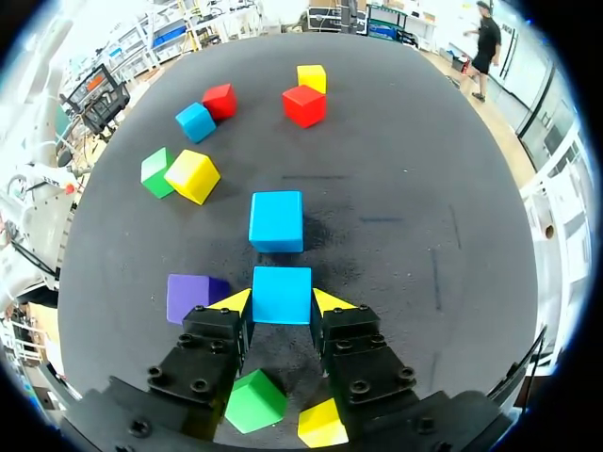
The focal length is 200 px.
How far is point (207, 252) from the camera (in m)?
0.138
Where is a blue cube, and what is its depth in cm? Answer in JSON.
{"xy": [281, 291], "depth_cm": 9.4}
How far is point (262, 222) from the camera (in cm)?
11.2
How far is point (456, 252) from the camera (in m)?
0.118
